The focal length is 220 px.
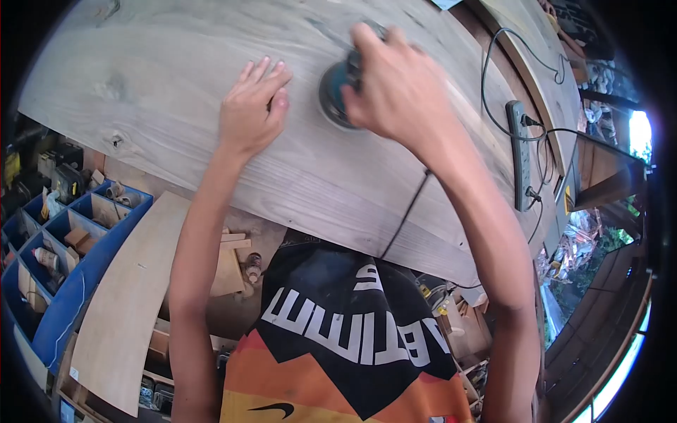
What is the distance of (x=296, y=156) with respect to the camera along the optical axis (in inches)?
12.71

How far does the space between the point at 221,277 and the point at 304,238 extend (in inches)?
35.55

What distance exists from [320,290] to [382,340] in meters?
0.136

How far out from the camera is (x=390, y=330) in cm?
23.8

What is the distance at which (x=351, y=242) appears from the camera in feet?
1.363

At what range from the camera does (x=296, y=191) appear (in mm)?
345

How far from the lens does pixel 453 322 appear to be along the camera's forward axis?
1856 millimetres

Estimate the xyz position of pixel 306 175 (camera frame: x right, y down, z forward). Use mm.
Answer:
(-37, -73, 338)

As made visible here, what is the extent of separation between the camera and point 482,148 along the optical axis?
382mm

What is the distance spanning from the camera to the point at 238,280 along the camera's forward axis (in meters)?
1.197

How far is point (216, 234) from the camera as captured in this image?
0.283 meters

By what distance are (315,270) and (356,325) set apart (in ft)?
0.452

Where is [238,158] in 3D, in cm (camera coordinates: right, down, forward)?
(-12.0, -8.4, 25.9)

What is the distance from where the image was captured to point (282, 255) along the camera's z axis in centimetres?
48.9

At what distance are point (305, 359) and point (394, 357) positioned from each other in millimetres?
99

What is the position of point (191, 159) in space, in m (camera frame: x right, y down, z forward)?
(-0.210, -0.095, 0.271)
